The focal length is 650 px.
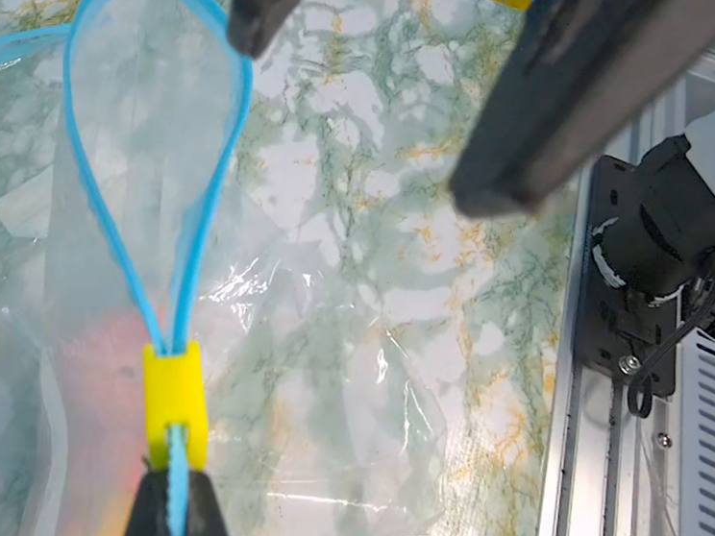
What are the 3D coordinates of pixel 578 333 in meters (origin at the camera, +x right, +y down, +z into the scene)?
(0.161, 0.041, 0.604)

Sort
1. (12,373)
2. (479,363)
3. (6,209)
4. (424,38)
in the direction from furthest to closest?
1. (424,38)
2. (479,363)
3. (6,209)
4. (12,373)

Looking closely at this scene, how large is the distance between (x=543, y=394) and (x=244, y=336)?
0.227m

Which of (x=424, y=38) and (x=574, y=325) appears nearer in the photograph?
(x=574, y=325)

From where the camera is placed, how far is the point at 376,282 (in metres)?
0.571

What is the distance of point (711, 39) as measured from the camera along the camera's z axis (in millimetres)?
71

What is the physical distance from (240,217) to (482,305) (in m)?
0.206

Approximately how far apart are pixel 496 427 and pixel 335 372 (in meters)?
0.119

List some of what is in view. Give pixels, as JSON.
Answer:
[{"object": "yellow slider", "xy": [174, 398]}, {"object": "limp zip-top bag", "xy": [148, 119]}]

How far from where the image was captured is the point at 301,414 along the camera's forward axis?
0.506 metres

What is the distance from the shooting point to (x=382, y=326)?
556 millimetres

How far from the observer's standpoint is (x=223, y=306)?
51.8cm

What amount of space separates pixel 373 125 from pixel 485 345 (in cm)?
20.6

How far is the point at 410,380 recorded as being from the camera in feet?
1.788

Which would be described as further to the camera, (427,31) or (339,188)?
(427,31)

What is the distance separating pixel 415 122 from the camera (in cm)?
65.6

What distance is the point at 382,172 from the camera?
0.620m

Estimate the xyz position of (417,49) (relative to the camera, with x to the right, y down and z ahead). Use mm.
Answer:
(60, -216, 699)
